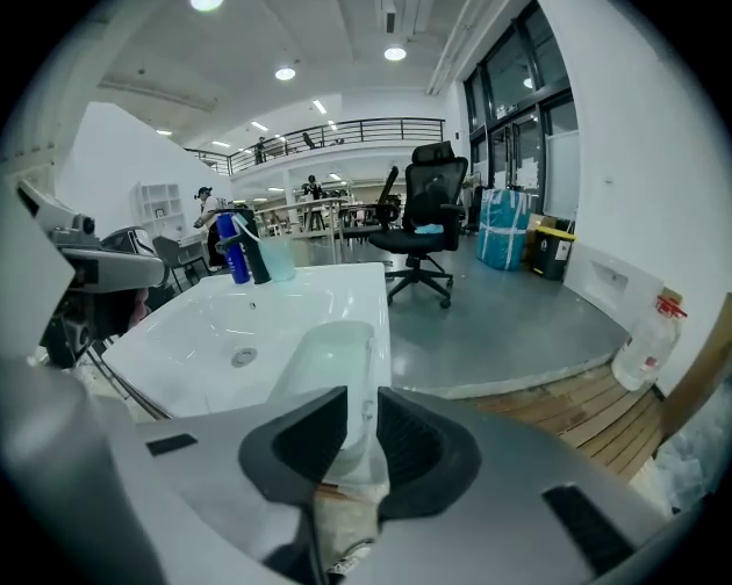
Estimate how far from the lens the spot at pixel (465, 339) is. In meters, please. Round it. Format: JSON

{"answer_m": 0.83}

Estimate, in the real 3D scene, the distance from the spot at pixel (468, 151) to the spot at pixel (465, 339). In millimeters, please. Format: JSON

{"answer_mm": 4902}

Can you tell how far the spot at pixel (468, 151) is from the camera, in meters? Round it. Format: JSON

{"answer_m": 3.31}

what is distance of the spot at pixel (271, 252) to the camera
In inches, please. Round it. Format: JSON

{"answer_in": 14}

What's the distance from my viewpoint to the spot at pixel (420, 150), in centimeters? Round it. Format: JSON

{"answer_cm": 113}

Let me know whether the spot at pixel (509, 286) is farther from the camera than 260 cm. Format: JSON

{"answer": false}

